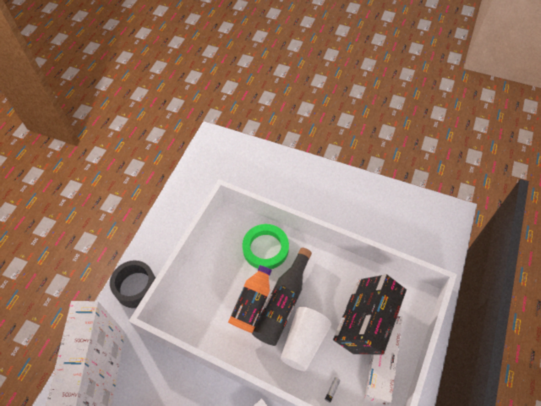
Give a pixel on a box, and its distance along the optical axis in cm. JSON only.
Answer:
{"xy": [370, 315], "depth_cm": 100.2}

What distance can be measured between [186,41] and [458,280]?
228.9 centimetres

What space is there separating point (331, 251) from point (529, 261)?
137.8 centimetres

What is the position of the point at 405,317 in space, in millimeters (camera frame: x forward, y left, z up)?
(1124, -305, -259)

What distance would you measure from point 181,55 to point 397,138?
4.324 feet

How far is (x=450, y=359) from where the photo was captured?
1.265 metres

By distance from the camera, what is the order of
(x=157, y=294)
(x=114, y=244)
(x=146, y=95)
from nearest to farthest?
1. (x=157, y=294)
2. (x=114, y=244)
3. (x=146, y=95)

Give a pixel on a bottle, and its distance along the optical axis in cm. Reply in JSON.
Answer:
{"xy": [281, 301], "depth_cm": 108.5}

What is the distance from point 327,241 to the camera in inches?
48.02

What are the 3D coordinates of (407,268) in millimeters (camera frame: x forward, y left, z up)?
(1153, -317, -152)

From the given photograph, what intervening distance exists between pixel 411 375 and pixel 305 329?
250 mm

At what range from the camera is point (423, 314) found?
44.39 inches

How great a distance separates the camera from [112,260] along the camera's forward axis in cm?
219.7

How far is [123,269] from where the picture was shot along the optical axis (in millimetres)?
1152

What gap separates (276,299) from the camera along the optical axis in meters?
1.089

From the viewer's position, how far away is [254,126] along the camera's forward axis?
2586mm

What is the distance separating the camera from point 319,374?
106.2cm

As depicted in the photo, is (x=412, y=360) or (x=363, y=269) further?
(x=363, y=269)

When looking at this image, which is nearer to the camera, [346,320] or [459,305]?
[346,320]
